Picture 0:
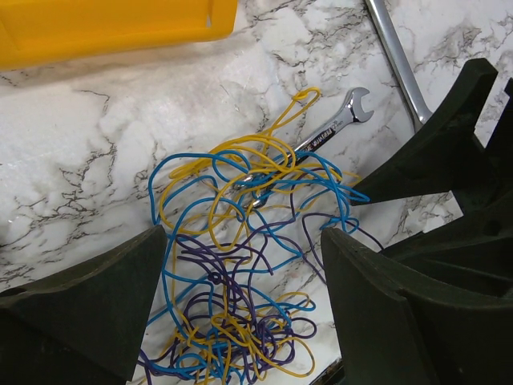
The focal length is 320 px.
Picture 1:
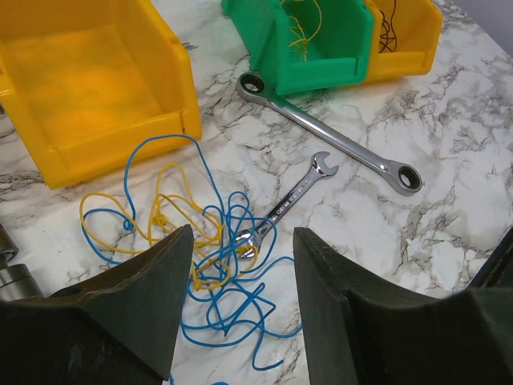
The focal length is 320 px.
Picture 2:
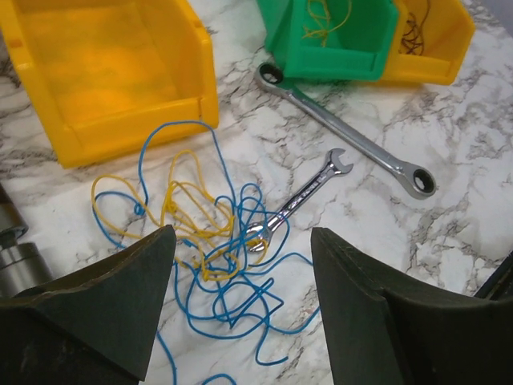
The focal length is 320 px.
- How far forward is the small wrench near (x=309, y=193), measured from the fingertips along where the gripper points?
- roughly 0.108 meters
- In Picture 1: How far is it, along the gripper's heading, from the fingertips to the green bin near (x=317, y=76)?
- roughly 0.229 meters
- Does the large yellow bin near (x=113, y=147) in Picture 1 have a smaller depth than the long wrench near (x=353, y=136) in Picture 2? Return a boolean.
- true
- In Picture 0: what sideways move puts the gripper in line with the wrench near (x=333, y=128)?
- 0.065 meters to the right
